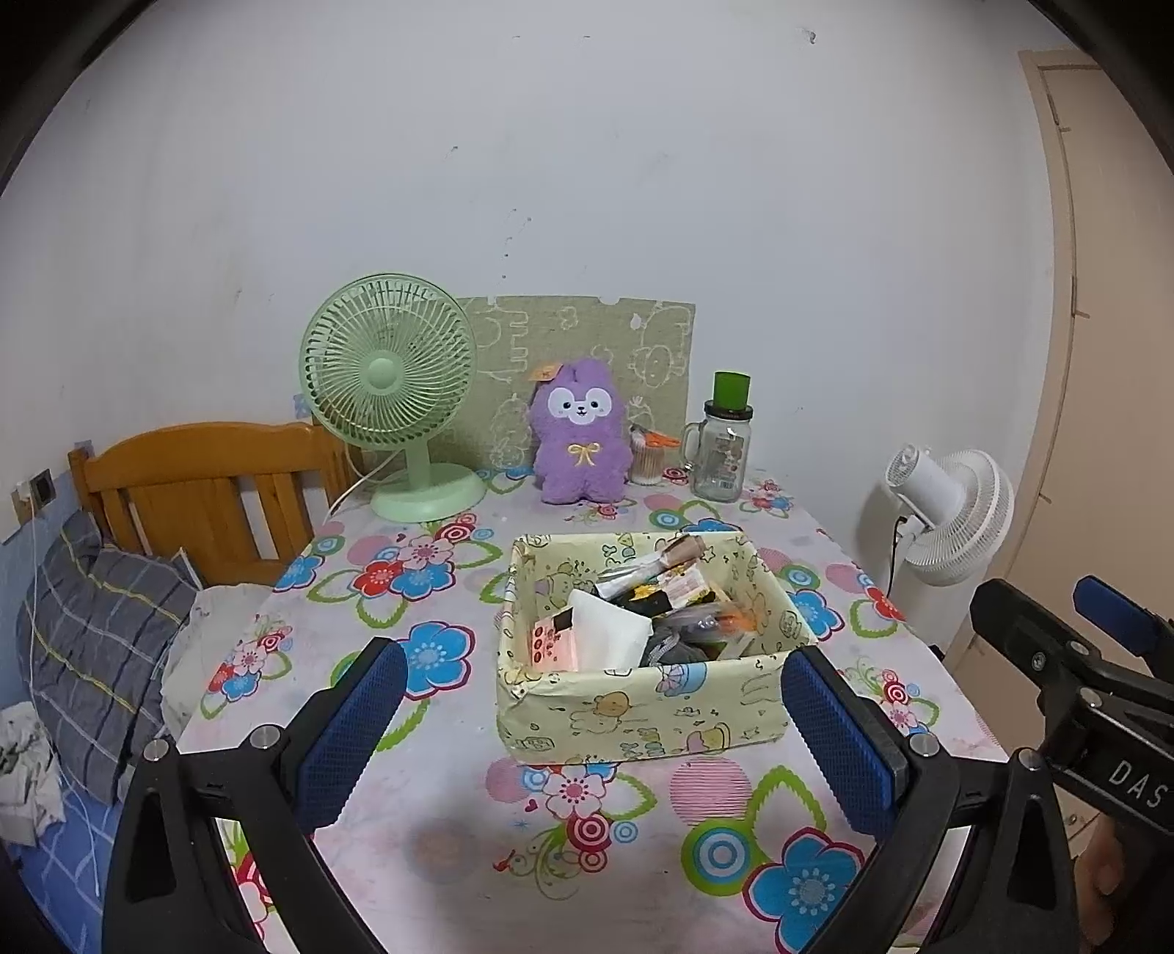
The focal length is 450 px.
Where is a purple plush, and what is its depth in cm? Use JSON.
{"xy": [577, 412], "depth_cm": 62.3}
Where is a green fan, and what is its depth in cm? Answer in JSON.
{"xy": [389, 352], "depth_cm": 43.4}
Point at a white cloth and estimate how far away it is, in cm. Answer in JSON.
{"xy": [221, 617], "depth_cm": 48.7}
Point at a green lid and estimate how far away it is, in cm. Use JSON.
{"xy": [731, 389], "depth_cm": 58.9}
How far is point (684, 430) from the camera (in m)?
0.74
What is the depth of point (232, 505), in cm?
68.9
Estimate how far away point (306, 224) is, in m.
0.52
